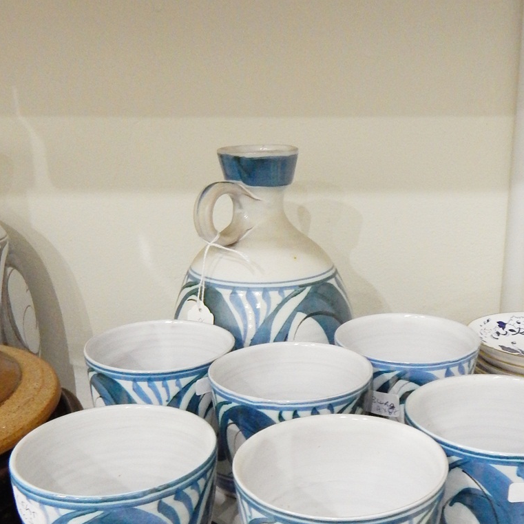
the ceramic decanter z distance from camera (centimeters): 64.7
